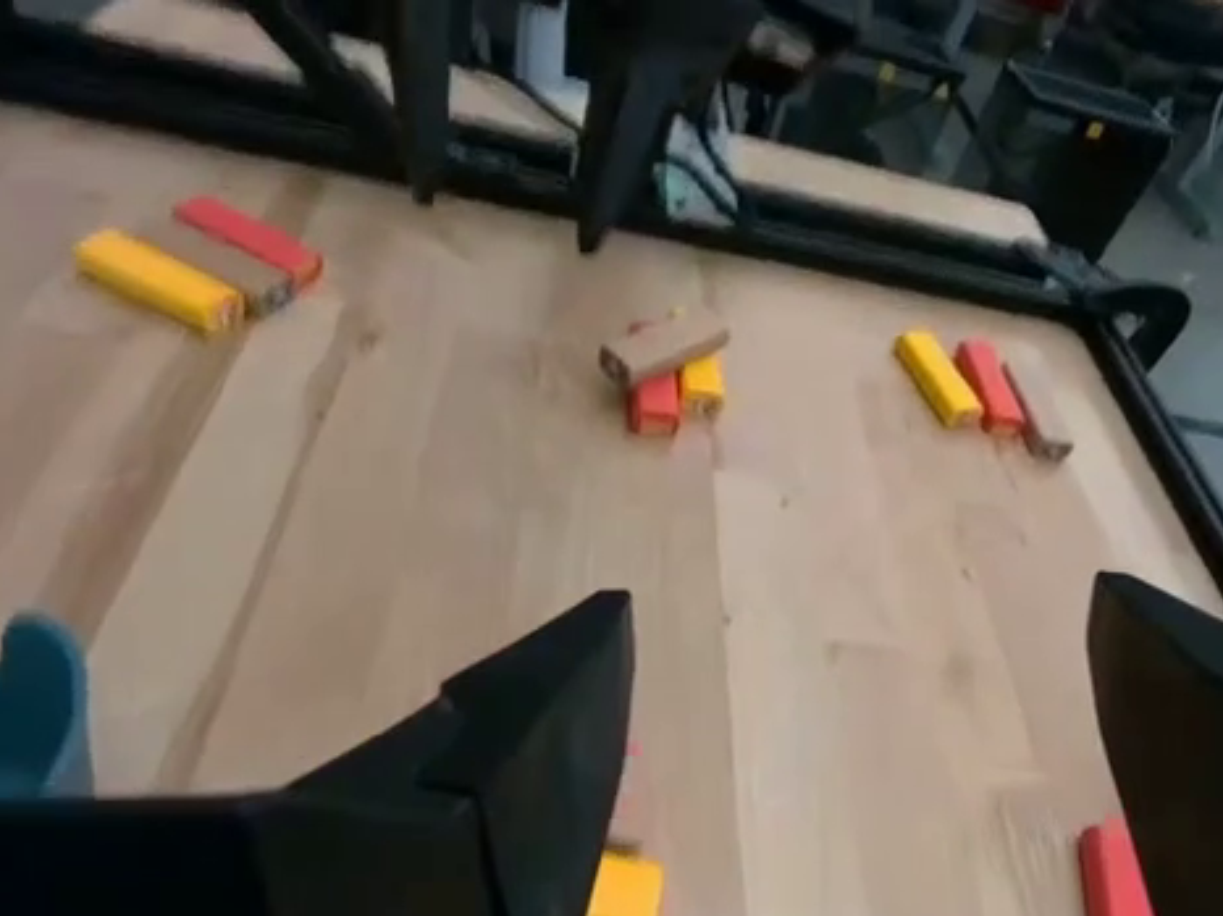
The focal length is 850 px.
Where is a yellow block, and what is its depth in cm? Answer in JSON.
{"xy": [116, 261], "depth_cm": 40.1}
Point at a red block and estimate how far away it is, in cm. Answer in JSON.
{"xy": [1114, 891], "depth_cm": 32.2}
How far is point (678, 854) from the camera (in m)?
0.30
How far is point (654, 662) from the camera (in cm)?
35.2
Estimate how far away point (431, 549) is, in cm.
35.9
